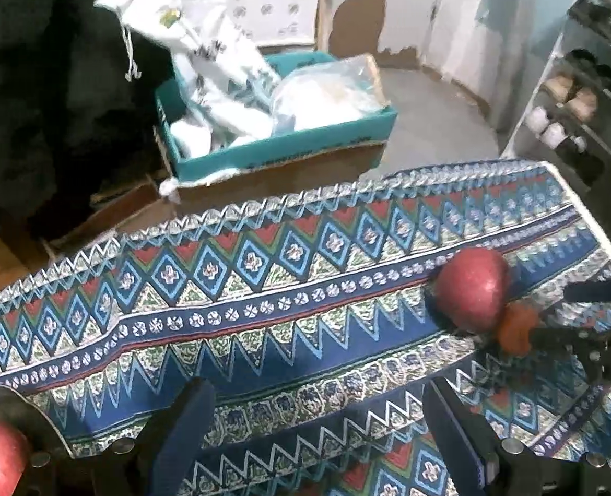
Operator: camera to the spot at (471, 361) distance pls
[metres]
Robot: 0.240
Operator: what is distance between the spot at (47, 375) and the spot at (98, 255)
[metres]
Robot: 0.122
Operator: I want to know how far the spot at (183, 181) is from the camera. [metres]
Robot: 0.403
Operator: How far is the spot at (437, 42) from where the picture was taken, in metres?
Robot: 1.431
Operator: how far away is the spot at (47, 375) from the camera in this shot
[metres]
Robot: 0.198
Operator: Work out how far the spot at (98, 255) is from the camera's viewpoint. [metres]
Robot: 0.256
